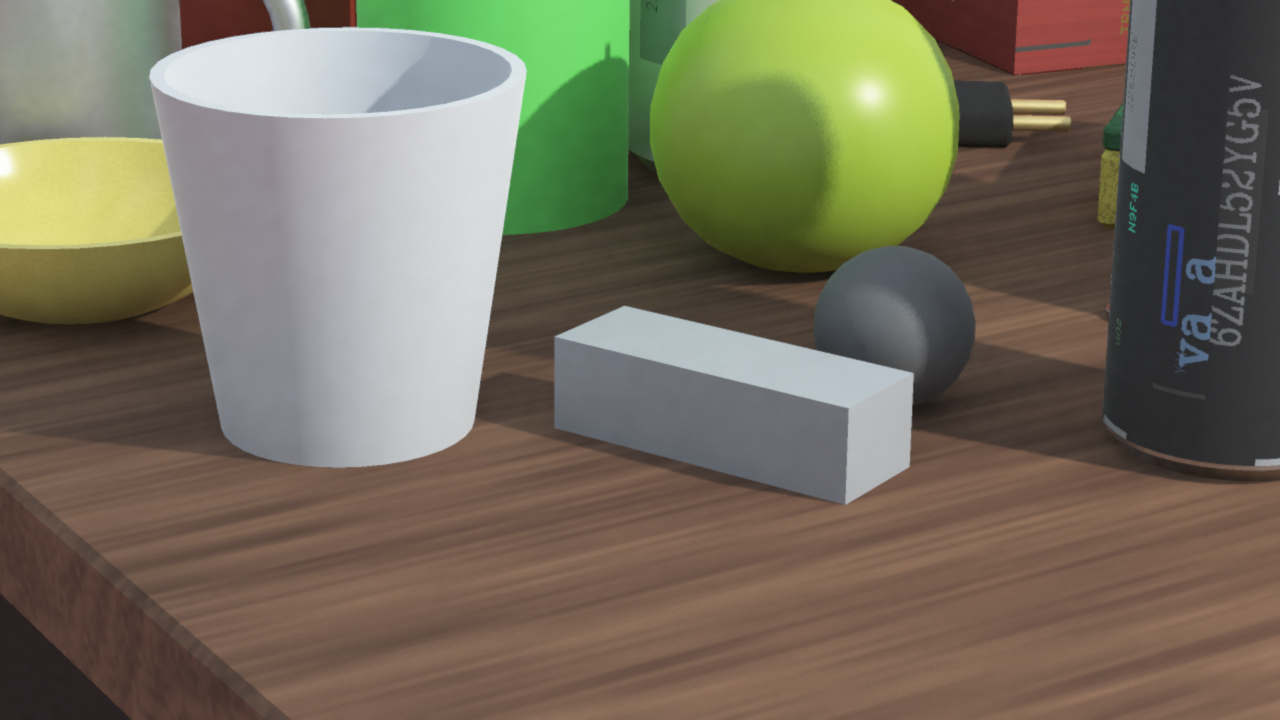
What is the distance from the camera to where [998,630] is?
529 millimetres

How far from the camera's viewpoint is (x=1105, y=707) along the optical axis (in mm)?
499

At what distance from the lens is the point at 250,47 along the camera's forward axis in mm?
628

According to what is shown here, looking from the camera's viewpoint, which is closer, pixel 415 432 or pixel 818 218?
pixel 415 432

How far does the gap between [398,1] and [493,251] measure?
0.521ft

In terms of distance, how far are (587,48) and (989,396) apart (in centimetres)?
16.6

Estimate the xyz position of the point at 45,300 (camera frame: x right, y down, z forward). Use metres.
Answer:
(-0.137, -0.014, 0.665)

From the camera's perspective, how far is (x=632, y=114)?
2.653ft

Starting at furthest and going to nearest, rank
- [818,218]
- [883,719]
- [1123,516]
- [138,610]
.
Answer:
[818,218] > [1123,516] > [138,610] > [883,719]

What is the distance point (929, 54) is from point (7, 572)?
257mm

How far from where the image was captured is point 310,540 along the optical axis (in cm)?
56.5

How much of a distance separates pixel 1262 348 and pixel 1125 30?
36.6cm

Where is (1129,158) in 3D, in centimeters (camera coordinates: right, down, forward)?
(10.0, -4.1, 59.3)

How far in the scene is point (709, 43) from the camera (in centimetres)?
70.2

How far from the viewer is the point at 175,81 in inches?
23.89

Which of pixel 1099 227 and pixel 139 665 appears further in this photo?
pixel 1099 227

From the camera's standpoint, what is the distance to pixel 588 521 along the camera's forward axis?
575 mm
